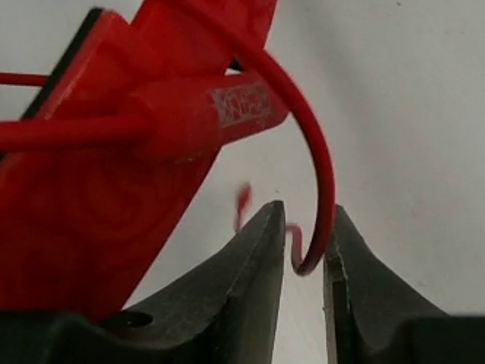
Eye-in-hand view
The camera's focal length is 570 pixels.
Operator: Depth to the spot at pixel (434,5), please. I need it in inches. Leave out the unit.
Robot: 13.8
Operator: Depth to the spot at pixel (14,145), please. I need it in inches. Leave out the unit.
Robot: 2.9
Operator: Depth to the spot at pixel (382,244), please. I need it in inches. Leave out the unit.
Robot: 12.6
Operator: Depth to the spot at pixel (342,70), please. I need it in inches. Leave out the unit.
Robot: 13.5
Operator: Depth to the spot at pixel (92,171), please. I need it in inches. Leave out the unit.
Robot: 3.5
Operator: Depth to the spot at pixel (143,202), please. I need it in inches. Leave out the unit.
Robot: 3.8
